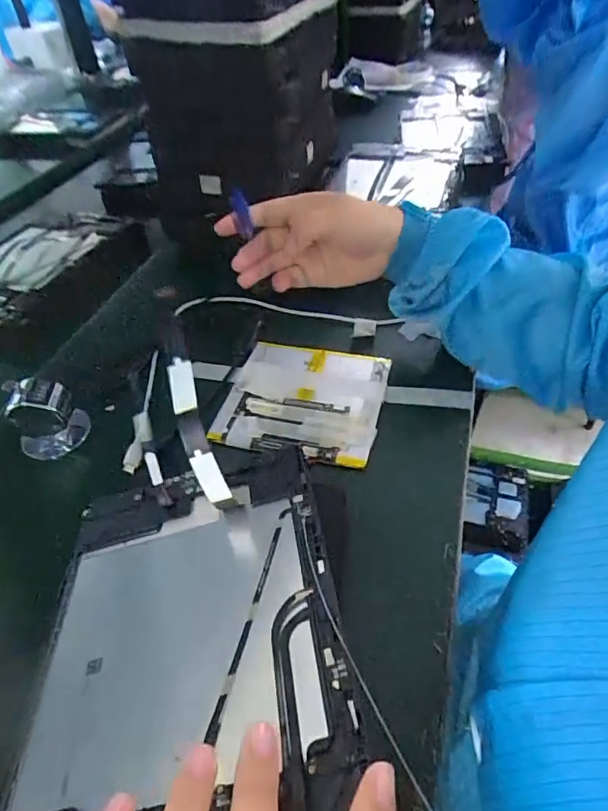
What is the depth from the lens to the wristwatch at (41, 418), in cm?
38.9
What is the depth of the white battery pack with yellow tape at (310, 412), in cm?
41.2
